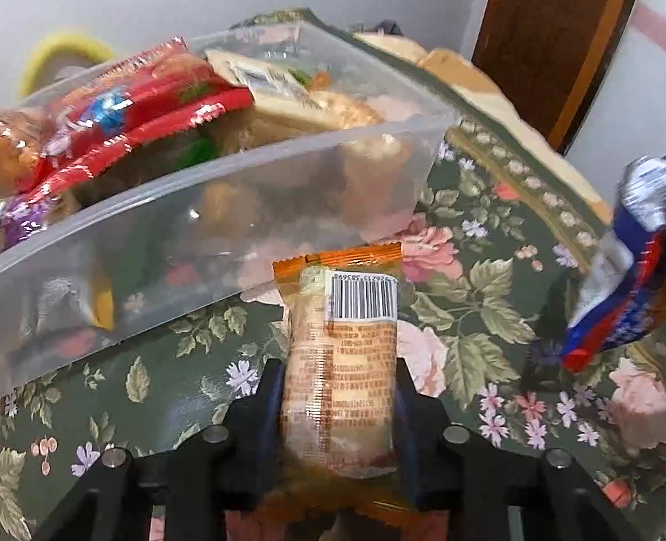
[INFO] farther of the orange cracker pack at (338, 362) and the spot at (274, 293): the spot at (274, 293)
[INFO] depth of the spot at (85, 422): 4.2 inches
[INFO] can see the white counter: N
